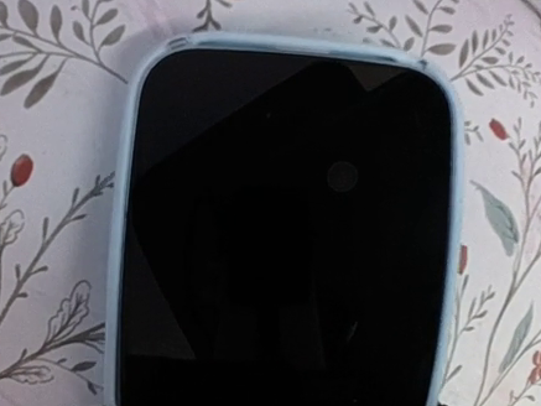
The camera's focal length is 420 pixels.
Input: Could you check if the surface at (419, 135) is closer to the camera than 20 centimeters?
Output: yes
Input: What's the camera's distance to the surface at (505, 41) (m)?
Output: Roughly 0.140 meters.
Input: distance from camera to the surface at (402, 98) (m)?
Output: 0.088 meters or so.
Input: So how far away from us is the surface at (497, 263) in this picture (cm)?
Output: The camera is 13.1 centimeters from the surface at (497, 263).
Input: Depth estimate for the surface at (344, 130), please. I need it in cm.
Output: The depth is 8.7 centimeters.
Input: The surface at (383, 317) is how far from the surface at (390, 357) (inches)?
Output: It's about 0.4 inches.
